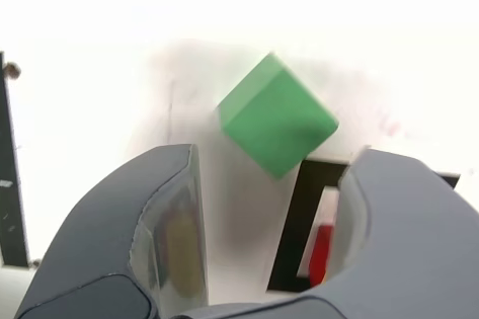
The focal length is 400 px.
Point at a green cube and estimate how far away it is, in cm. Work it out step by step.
Location: (269, 113)
Edges: (244, 149), (306, 88)
Size in pixels = sqrt((306 - 244)^2 + (149 - 88)^2) = 87 px
Actual size: about 3.9 cm
Depth = focal length * actual size / size in pixels = 400 * 3.9 / 87 = 17.9 cm
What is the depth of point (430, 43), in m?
0.202
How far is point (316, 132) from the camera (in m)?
0.182
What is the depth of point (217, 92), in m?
0.217
